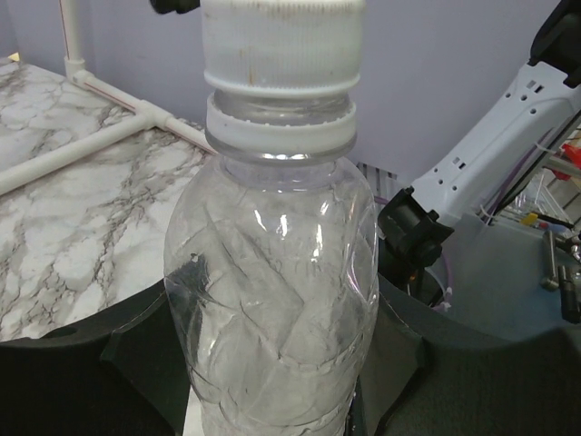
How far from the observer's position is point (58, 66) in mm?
737

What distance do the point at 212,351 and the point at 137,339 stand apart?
0.02 metres

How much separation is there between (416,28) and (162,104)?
1.703ft

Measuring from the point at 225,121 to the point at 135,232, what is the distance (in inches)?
18.13

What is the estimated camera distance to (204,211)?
8.0 cm

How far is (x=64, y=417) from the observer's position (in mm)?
61

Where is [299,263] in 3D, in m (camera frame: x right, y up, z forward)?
(0.001, -0.008, 0.073)

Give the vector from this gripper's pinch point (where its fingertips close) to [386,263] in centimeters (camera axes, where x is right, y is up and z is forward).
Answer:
(13.6, -3.9, 34.8)

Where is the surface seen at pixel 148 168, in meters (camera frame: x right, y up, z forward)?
(-0.238, 0.088, 0.581)

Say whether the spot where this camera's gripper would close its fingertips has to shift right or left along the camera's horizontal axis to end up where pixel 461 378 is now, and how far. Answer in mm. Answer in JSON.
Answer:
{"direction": "right", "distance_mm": 31}

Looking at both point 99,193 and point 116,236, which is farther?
point 99,193

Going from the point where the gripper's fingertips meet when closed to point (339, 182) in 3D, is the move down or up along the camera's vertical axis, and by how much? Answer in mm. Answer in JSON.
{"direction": "up", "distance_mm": 28}

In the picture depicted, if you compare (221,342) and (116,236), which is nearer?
(221,342)

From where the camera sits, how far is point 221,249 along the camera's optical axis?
7.6cm

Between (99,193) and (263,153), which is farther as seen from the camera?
(99,193)

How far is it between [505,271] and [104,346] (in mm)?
731

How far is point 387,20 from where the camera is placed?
591 millimetres

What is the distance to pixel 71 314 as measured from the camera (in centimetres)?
37.7

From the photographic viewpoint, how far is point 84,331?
75 mm

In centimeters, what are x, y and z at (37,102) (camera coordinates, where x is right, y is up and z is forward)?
(-45.2, 21.2, 62.1)

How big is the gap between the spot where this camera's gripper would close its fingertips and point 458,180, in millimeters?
338

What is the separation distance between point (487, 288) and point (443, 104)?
0.34 metres

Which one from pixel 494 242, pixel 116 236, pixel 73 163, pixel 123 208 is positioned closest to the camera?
pixel 116 236

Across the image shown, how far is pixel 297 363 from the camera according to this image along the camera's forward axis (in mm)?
77

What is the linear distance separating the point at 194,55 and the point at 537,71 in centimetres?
57.0

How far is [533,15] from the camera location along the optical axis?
0.55m

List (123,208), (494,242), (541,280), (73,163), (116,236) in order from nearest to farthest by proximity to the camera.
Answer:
(116,236) < (123,208) < (73,163) < (541,280) < (494,242)
